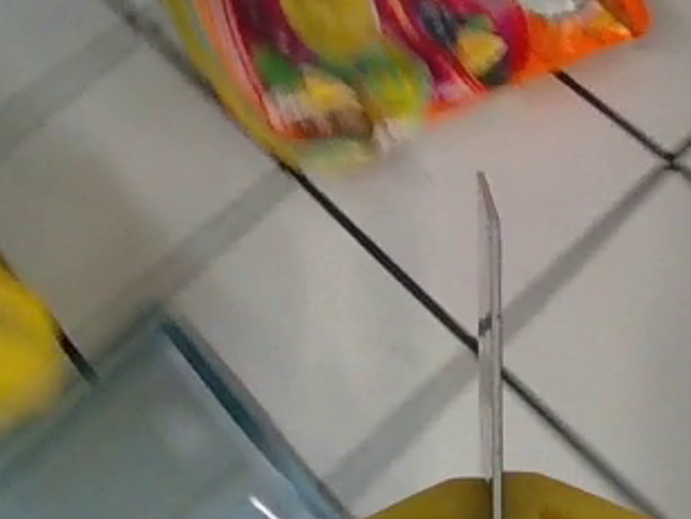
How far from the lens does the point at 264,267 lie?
12.75 inches

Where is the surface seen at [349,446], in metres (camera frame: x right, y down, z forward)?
(0.002, 0.060, 0.294)

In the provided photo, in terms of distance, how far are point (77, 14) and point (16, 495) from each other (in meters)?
0.20

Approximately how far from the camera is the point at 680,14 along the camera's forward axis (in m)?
0.33

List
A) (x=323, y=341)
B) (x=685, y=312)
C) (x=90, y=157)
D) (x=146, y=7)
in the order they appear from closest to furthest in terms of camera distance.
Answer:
(x=685, y=312)
(x=323, y=341)
(x=90, y=157)
(x=146, y=7)

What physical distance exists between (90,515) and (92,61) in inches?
7.10

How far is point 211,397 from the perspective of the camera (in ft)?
1.00

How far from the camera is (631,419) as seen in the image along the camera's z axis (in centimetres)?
27.8

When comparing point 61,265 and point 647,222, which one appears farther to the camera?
point 61,265

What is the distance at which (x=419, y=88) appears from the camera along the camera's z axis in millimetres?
298

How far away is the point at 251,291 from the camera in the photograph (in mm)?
322

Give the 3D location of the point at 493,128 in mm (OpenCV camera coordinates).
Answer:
(56, -49, 327)

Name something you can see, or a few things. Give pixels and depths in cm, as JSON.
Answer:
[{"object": "holder", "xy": [119, 517], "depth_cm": 29.3}]

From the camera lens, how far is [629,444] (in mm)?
276

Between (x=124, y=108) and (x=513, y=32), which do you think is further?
(x=124, y=108)

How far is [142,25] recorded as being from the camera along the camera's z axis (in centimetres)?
37.6

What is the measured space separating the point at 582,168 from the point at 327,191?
0.309 feet

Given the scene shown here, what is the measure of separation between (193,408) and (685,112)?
0.20 meters
